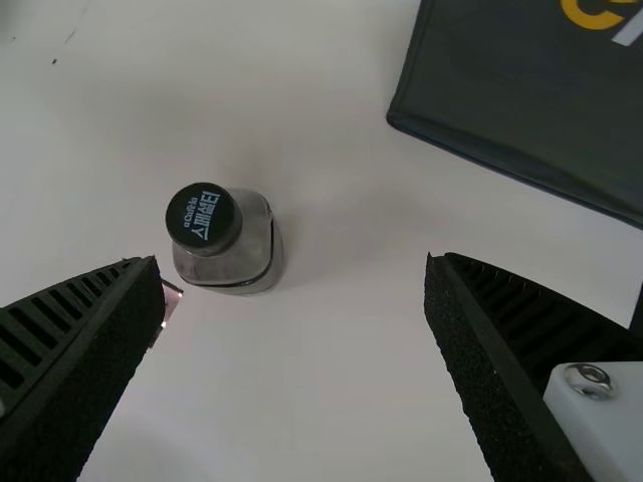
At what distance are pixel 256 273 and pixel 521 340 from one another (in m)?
0.194

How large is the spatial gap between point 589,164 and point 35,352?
1.263 ft

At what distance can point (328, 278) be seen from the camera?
368 mm

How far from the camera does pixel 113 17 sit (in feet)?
1.429

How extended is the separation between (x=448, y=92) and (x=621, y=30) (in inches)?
5.18

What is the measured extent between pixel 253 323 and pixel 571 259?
304 millimetres

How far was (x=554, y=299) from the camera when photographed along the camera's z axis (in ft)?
0.280

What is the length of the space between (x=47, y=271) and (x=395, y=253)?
33.0 cm

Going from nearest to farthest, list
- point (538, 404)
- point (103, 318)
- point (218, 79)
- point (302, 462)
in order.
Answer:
point (538, 404) → point (103, 318) → point (302, 462) → point (218, 79)

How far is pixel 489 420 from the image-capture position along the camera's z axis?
0.244ft

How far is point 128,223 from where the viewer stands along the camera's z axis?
38.1 centimetres

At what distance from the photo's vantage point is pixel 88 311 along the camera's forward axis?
87 millimetres

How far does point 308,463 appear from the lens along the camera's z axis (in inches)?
13.05

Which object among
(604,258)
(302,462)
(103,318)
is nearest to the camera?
(103,318)

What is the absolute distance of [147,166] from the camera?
1.296ft

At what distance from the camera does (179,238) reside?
0.697ft

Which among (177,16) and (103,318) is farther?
(177,16)

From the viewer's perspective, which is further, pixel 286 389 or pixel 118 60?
pixel 118 60

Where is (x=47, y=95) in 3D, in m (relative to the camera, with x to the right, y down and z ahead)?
(-0.291, -0.154, 0.414)

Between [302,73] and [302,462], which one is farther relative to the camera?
[302,73]

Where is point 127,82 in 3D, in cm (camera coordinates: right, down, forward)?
(-20.8, -16.8, 41.7)

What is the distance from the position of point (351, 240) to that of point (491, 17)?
20.8 cm

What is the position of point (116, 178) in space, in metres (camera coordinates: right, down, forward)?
(-0.206, -0.063, 0.392)
